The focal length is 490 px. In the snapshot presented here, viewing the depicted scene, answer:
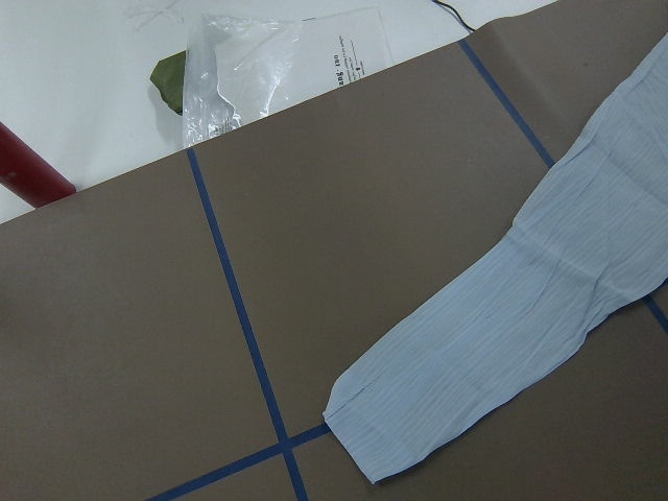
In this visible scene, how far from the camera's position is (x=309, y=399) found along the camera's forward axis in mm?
503

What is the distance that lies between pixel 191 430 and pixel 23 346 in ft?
0.772

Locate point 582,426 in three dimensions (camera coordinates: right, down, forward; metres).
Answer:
(0.237, 0.165, 0.463)

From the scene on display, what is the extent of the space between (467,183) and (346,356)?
0.252 meters

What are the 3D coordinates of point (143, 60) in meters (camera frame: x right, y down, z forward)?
(-0.342, -0.346, 0.868)

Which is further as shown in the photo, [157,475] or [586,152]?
[586,152]

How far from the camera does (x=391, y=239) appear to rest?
0.564 meters

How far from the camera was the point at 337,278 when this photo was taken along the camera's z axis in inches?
21.77

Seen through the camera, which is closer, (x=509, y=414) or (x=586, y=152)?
(x=509, y=414)

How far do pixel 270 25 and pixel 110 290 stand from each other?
542mm

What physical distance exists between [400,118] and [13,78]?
735 mm

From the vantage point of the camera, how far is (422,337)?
0.513m

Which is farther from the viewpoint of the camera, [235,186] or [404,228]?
[235,186]

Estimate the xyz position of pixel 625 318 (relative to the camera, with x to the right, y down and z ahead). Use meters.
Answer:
(0.299, 0.067, 0.498)

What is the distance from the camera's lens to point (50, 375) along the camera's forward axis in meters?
0.545

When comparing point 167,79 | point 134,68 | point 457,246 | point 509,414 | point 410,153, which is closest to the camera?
point 509,414

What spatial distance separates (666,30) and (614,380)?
47.8cm

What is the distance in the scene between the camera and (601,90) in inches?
24.04

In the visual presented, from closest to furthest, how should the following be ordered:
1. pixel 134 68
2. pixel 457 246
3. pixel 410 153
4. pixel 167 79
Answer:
pixel 457 246
pixel 410 153
pixel 167 79
pixel 134 68

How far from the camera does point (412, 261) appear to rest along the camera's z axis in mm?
550

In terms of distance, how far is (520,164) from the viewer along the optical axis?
58.3 centimetres

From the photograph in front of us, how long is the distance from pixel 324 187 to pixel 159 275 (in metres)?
0.226

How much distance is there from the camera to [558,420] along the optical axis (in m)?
0.467
